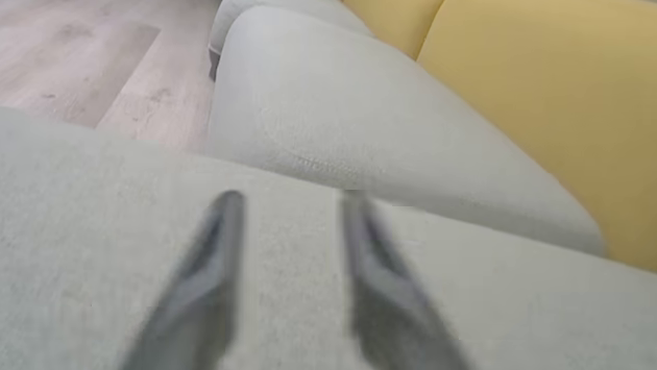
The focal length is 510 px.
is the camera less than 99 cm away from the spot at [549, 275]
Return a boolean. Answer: True
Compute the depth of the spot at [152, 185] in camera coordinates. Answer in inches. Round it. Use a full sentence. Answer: From the viewpoint of this photo, the spot at [152, 185] is 14 in away.
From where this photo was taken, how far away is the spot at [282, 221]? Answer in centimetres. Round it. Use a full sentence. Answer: In camera coordinates, the spot at [282, 221] has a depth of 37 cm.
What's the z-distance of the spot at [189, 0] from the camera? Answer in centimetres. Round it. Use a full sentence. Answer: Along the camera's viewing axis, the spot at [189, 0] is 305 cm out.
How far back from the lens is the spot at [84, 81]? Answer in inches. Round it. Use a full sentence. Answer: The camera is separated from the spot at [84, 81] by 56 in.
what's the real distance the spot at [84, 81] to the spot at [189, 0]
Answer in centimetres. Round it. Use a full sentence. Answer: In the real scene, the spot at [84, 81] and the spot at [189, 0] are separated by 183 cm, point to point.
